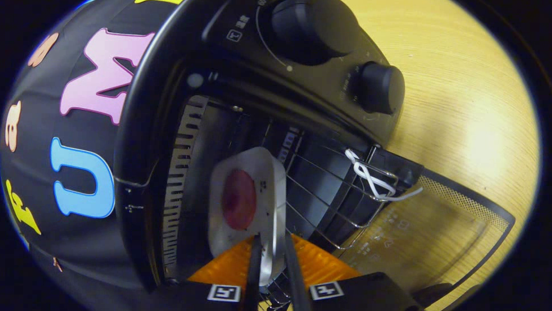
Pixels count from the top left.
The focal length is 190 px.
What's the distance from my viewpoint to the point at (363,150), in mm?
143mm.
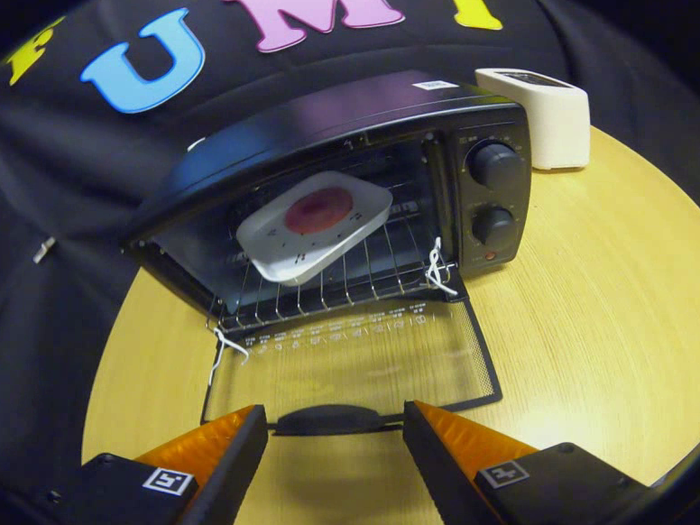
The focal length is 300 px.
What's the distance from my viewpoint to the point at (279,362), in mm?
288mm.
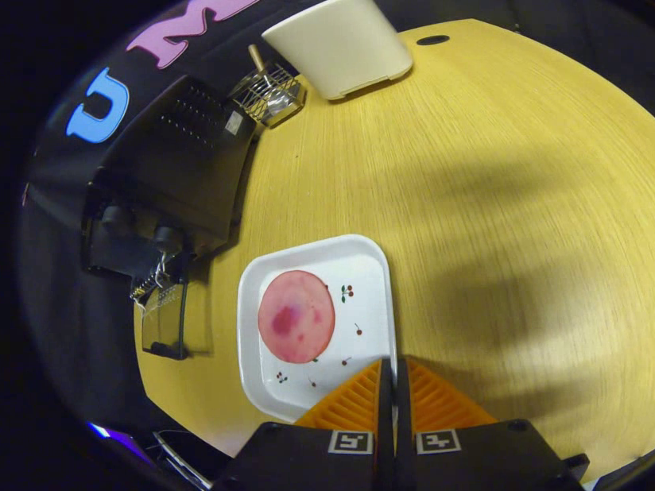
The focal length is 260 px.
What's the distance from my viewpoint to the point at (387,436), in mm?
67mm.
